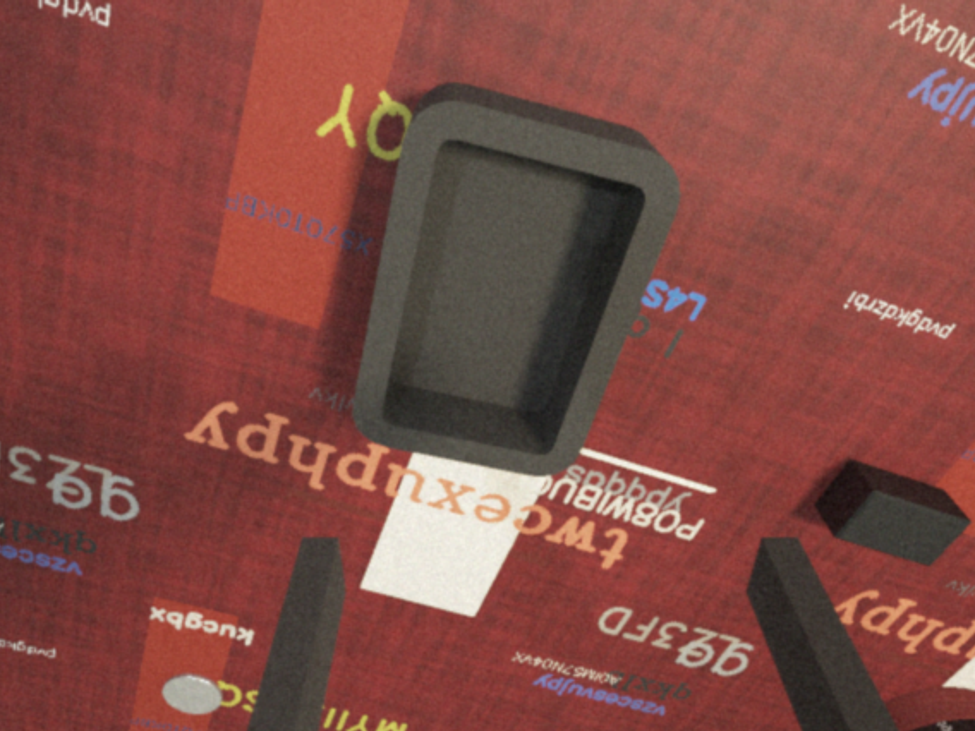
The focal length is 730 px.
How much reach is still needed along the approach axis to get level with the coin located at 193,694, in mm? about 106 mm
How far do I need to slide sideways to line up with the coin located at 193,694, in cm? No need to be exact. left 13 cm
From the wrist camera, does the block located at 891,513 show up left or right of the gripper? right
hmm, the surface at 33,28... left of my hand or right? left
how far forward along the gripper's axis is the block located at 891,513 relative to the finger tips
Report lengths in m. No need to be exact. about 0.09 m
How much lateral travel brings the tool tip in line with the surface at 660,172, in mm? right 30 mm
